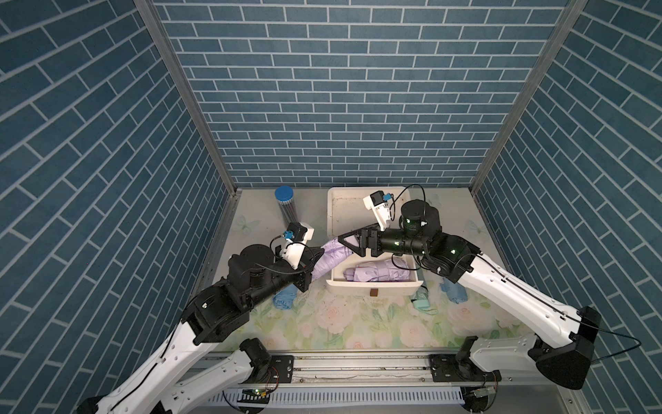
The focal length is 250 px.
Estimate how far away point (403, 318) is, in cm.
85.6
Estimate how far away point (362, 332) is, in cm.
82.7
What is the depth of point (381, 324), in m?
0.840
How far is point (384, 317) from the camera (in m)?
0.855
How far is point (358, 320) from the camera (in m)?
0.850
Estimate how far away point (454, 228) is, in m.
1.097
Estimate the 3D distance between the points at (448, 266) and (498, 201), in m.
0.778
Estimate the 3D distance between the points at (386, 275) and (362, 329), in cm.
23.6
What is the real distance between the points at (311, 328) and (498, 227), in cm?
87.9
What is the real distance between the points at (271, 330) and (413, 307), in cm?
47.9
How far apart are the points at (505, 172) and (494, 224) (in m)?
0.234
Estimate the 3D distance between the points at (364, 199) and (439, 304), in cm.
53.7
